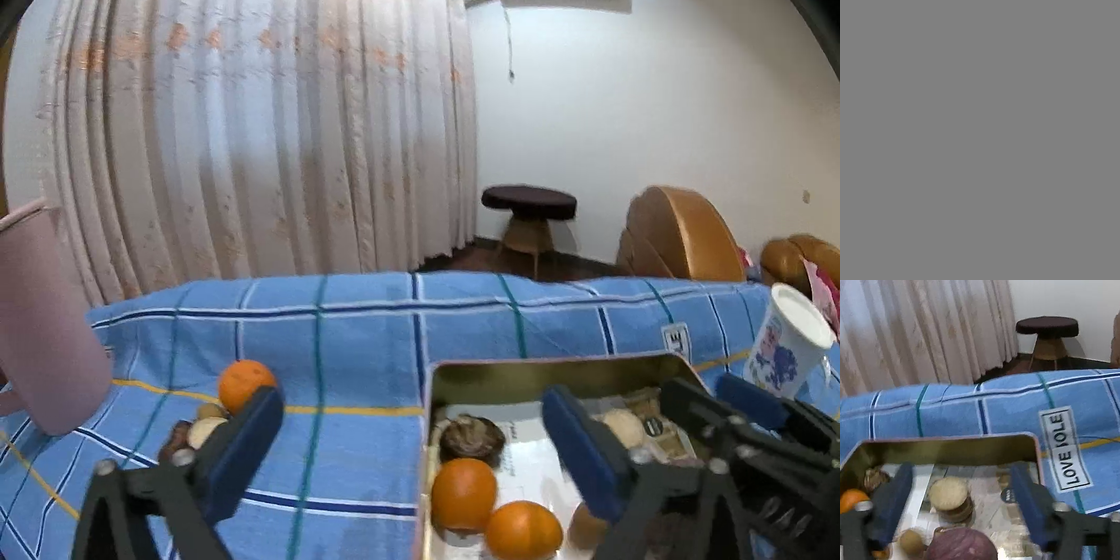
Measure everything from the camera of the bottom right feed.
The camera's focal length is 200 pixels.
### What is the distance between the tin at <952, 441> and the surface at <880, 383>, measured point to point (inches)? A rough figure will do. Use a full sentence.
The segment joining the tin at <952, 441> and the surface at <880, 383> has a length of 44 in.

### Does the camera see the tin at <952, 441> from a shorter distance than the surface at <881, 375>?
yes

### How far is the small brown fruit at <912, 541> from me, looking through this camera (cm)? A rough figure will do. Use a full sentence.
The range from the camera to the small brown fruit at <912, 541> is 14 cm.

